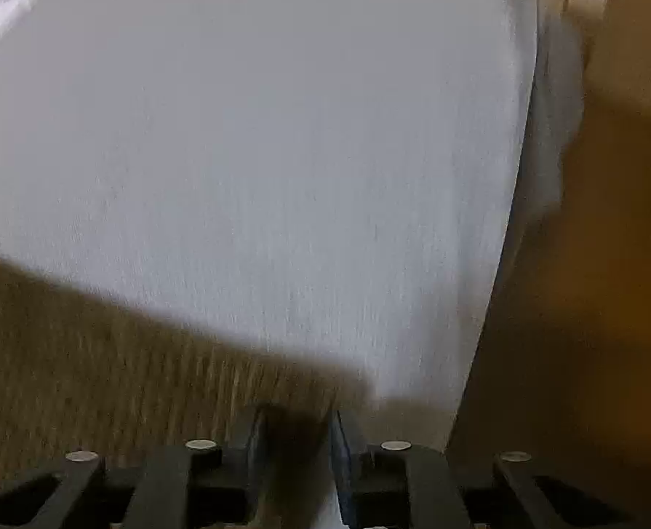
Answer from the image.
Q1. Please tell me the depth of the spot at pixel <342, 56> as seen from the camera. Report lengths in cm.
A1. 29.6 centimetres

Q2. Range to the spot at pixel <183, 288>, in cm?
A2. 24.6 centimetres

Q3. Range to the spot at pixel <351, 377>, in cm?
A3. 22.2 centimetres

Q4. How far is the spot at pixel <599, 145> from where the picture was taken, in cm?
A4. 77.6 centimetres

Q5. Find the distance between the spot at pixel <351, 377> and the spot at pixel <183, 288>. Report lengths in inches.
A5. 3.5 inches

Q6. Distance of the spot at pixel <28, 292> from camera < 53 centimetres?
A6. yep

